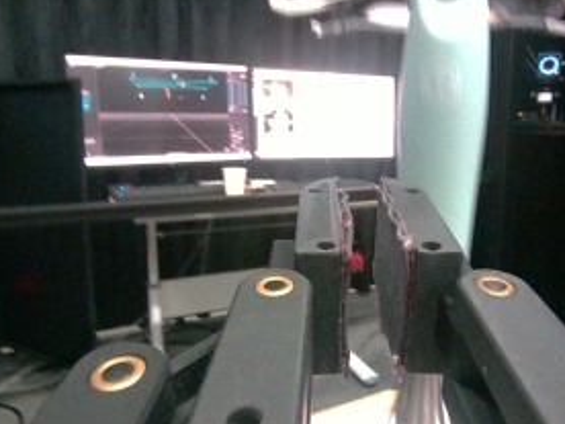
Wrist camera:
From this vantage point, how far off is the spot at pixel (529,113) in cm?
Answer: 139 cm
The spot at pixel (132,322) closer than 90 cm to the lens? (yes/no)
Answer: no
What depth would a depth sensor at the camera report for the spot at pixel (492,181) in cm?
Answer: 147 cm
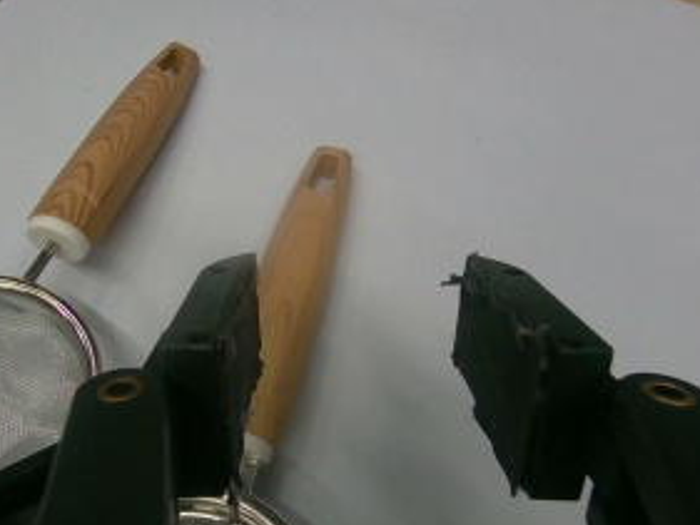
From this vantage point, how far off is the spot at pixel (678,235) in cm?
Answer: 22 cm
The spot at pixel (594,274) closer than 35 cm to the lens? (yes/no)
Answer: yes
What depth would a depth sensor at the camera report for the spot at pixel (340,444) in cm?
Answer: 16 cm
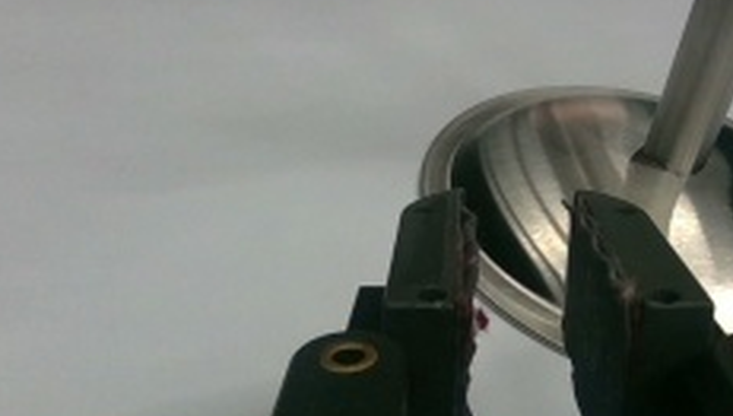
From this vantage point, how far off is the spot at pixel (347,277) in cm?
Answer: 18 cm
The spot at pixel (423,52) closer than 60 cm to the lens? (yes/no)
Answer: yes
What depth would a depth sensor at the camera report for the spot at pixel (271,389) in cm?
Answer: 15 cm
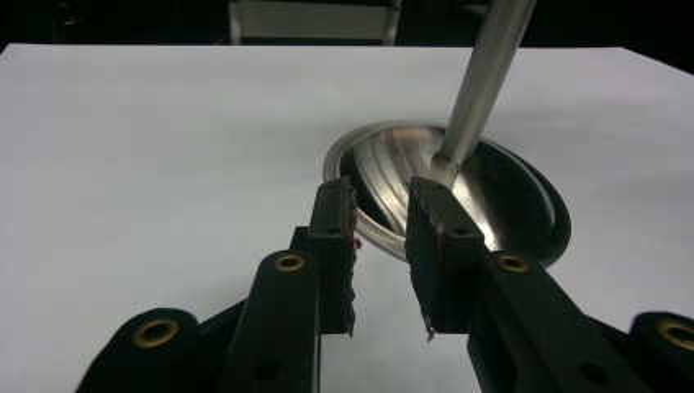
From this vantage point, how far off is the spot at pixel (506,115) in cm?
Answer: 31 cm
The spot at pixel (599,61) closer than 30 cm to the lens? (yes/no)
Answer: no
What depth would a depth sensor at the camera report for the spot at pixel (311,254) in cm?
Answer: 8 cm
